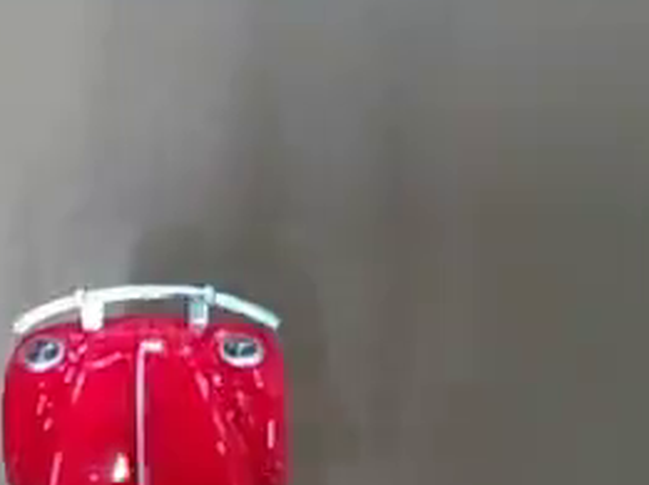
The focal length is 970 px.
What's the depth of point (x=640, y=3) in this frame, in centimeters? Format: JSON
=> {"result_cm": 22.2}
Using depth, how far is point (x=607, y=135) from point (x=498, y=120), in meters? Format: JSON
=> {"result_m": 0.024}
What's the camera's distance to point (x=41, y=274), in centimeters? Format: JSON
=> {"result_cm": 21.3}
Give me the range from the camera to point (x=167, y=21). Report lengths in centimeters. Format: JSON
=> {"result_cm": 21.7}
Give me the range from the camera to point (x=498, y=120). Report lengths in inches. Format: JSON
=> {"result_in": 8.7}
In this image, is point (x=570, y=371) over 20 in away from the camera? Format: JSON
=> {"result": false}
